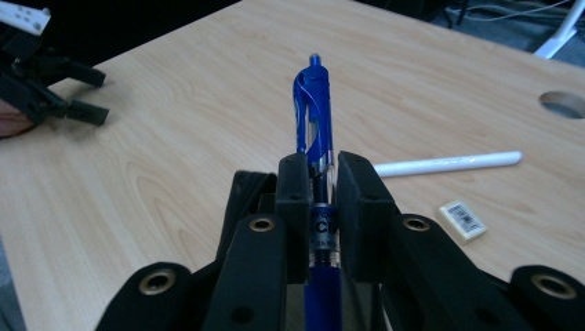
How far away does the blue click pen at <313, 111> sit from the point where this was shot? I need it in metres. approx. 0.114 m
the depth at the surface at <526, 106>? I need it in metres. approx. 0.334 m
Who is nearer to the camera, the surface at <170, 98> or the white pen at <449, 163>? the white pen at <449, 163>
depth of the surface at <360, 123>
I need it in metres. approx. 0.339 m
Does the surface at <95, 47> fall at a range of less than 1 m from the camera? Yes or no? yes
